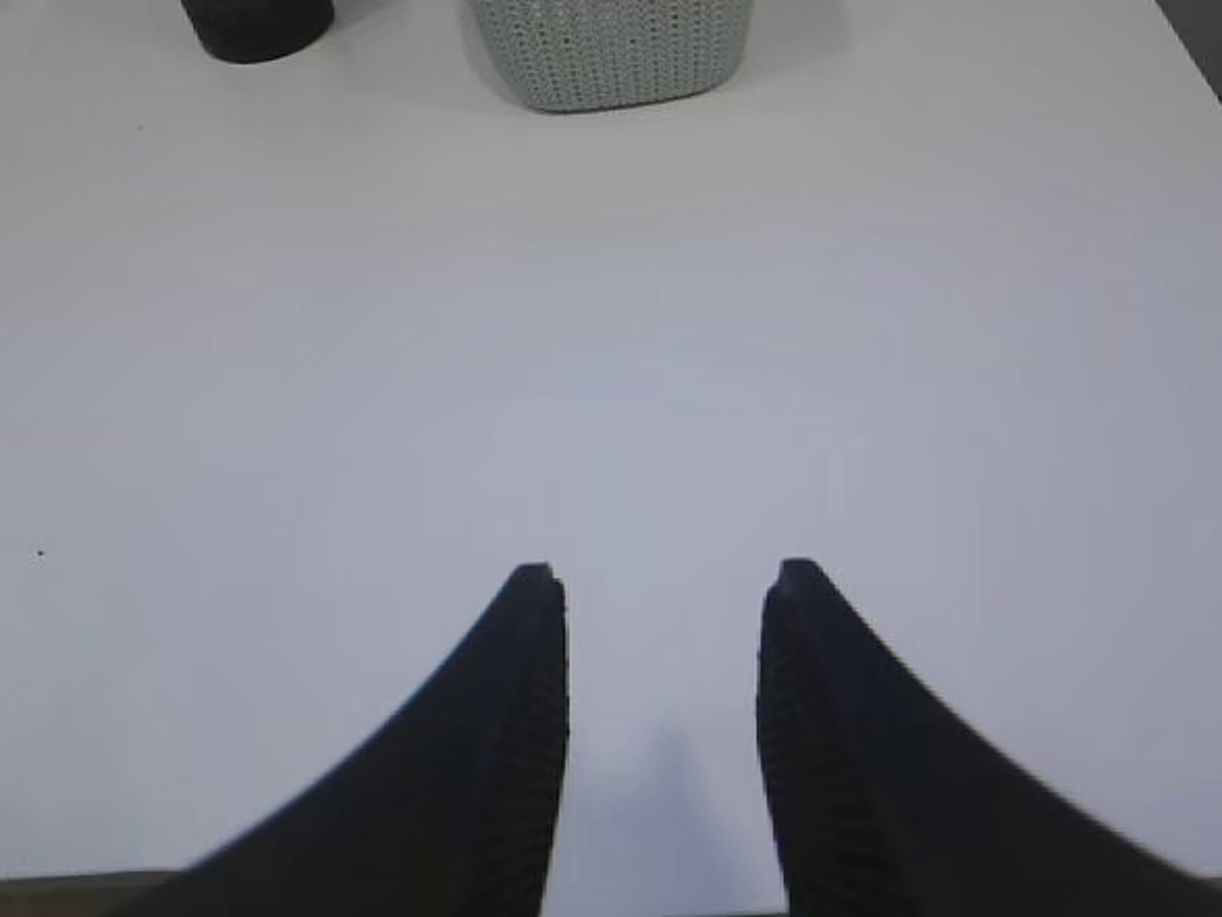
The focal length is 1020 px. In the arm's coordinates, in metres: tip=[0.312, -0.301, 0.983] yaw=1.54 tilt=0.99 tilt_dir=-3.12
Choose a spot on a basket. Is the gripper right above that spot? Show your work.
Basket: at (574, 48)
Going straight down, the gripper lands at: (695, 850)
Offset right in the picture ≈ -0.047 m
Offset up in the picture ≈ 0.352 m
Picture right, in the arm's axes = (cos(yaw), sin(yaw)) = (cos(1.54), sin(1.54)) = (0.031, 1.000)
Picture up, in the arm's axes = (-sin(yaw), cos(yaw)) = (-1.000, 0.031)
Move = offset right × picture right + offset up × picture up = -0.047 × (0.031, 1.000) + 0.352 × (-1.000, 0.031) = (-0.353, -0.036) m
Target = tip + move = (0.312, -0.301) + (-0.353, -0.036) = (-0.041, -0.337) m
Length of the move = √((-0.353)² + (-0.036)²) = 0.355 m
Lined up (within 0.02 m)? 0.355 ≥ 0.02, so no
